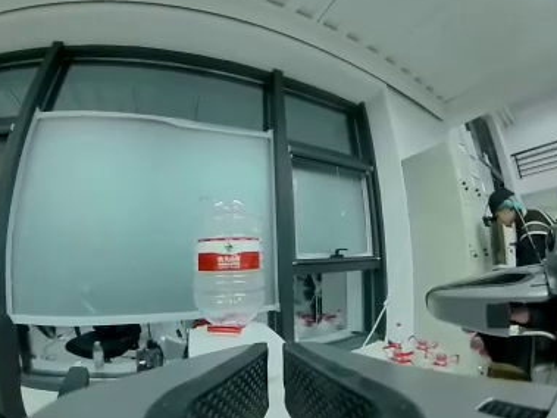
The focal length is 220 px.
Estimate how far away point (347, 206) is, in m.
1.713
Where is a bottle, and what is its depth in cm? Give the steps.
Location: (230, 281)
Edge pixels: (229, 200), (229, 326)
Apparent span = 326 − 200 = 126 px
Physical span ≈ 39.4 cm
Depth = focal length × physical span ÷ apparent span = 220 × 39.4 ÷ 126 = 68.8 cm
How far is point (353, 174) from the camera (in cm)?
179.3
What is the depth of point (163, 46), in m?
1.160
